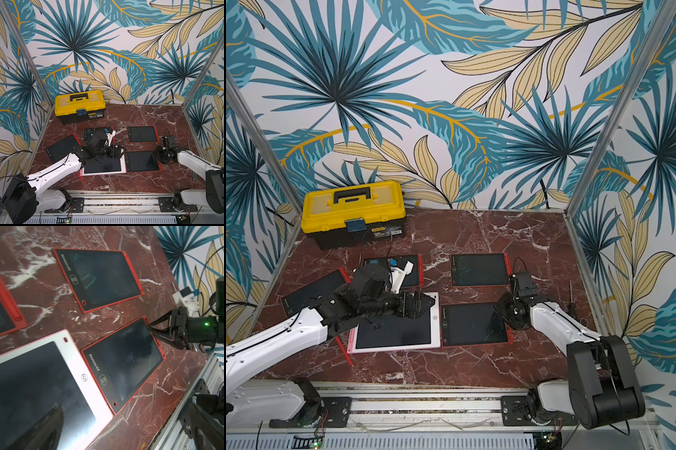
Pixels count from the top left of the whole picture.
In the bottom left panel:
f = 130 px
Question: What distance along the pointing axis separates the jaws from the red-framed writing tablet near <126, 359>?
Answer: 18.7 cm

